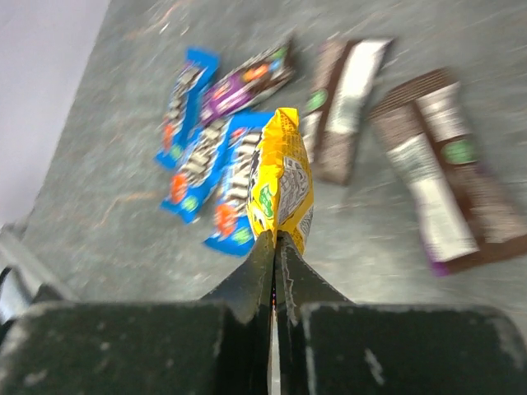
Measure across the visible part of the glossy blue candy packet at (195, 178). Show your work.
Physical span ≈ 10.7 cm
Edges: (179, 215), (224, 118)
Span in the image = √((224 - 179)² + (215 - 118)²) = 107 px
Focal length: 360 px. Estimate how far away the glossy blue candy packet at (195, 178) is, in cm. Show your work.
Depth = focal length × physical span / span in the image = 360 × 10.7 / 107 = 36.0 cm
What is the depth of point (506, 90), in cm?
24.2
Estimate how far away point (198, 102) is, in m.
0.380
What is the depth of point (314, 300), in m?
0.078
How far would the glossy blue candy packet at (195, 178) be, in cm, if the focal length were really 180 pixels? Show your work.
Depth = focal length × physical span / span in the image = 180 × 10.7 / 107 = 18.0 cm
